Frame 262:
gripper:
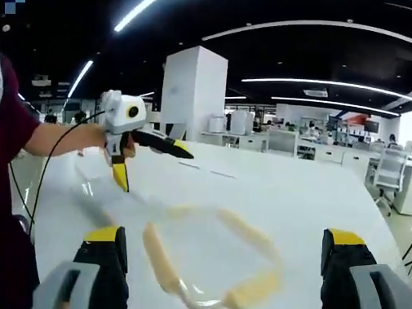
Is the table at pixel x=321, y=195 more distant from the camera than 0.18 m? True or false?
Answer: true
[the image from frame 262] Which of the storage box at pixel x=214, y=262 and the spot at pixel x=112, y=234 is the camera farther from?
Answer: the storage box at pixel x=214, y=262
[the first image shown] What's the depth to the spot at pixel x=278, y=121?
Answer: around 5.136 m
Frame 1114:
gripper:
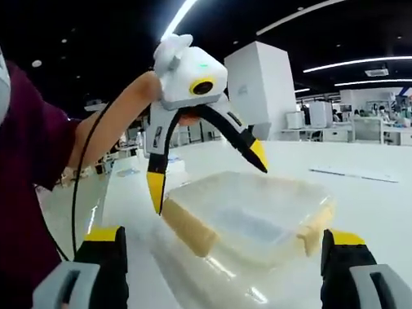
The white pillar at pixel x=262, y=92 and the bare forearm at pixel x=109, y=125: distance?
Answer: around 3.165 m
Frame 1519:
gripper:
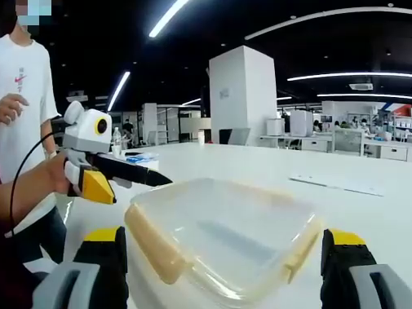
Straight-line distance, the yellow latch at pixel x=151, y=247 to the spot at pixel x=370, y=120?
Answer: around 7.310 m
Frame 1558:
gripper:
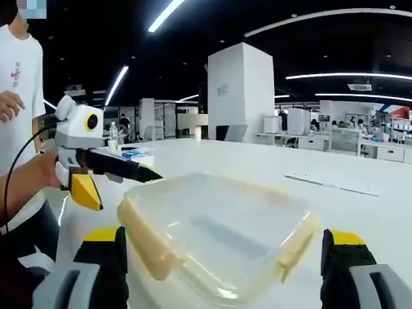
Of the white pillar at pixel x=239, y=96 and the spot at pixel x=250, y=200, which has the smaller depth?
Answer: the spot at pixel x=250, y=200
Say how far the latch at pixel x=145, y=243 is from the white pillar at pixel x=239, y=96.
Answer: around 3.308 m
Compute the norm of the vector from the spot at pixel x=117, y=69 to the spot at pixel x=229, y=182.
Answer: around 5.255 m
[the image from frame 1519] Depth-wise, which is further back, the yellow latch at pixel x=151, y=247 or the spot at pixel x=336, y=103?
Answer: the spot at pixel x=336, y=103
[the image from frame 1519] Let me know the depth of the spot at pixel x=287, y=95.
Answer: around 5.253 m
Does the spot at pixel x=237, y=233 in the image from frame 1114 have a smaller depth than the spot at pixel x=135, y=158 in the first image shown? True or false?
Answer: true
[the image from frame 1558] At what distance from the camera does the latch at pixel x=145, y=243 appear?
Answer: around 0.111 m
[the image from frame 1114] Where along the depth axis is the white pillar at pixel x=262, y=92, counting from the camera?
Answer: around 2.960 m
